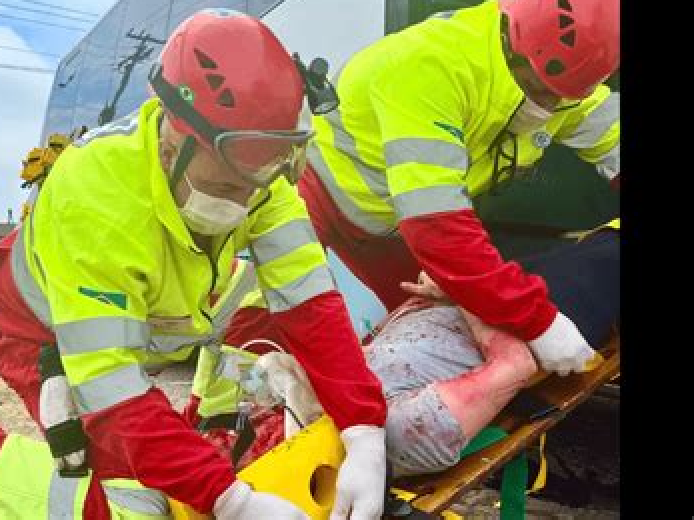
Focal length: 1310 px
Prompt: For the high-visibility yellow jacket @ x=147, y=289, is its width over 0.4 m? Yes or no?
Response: yes

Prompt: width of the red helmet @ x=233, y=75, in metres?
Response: 0.21 m

